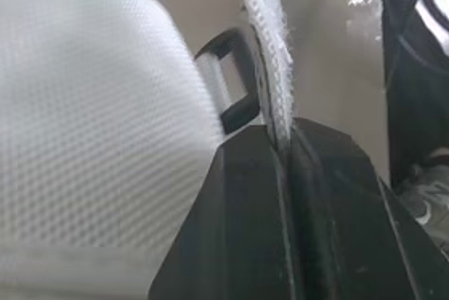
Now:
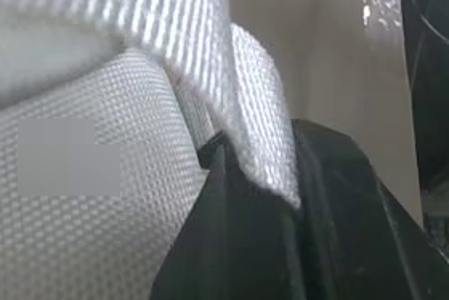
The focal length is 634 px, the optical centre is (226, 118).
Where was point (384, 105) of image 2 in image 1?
[362, 112]
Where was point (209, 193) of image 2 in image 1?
on the gripper
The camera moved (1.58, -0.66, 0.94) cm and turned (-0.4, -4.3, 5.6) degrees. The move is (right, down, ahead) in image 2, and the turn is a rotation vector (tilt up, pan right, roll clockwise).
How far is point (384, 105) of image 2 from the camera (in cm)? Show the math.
In image 1: (362, 112)
Lens distortion: small
With the camera's turn undone = (362, 112) rotated by (0.4, 4.3, -5.6) degrees = (411, 92)
Shift in x = 411 − 384 = 27 px
Pixels from centre = 411 − 226 = 185 px
Depth = (focal length × move right − pixels from centre × move ahead) / shift = (634 × 1.58 − 185 × 0.94) / 27 = (1001.72 − 173.9) / 27 = 827.82 / 27 = 30.7 cm
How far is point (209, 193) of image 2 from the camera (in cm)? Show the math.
In image 1: it moves with the camera, so can't triangulate
Depth by eye ≈ 6.9 cm
